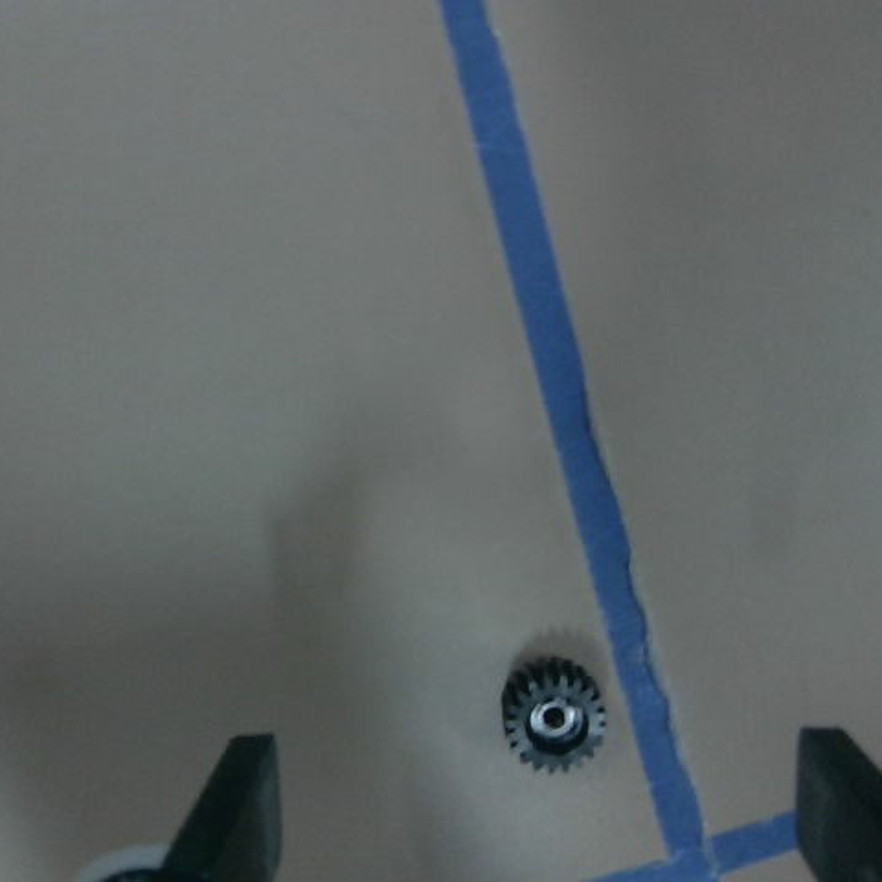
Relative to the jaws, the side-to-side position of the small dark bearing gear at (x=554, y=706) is 6 mm right.
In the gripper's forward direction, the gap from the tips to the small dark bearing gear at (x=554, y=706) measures 24 mm.
